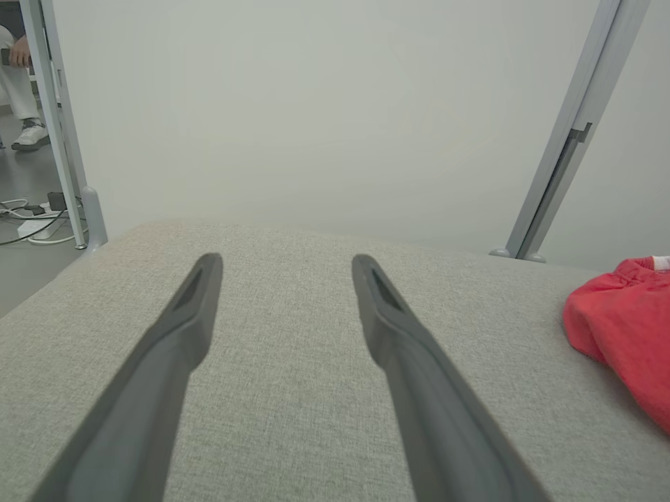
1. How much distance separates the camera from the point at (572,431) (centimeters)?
around 22.6 centimeters
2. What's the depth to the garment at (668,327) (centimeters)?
around 24.3 centimeters
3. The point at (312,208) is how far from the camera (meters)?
around 0.741 meters
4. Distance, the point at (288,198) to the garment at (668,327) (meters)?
around 0.612 meters
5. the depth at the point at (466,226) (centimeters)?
around 72.2 centimeters
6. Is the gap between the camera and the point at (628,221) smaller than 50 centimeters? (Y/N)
N
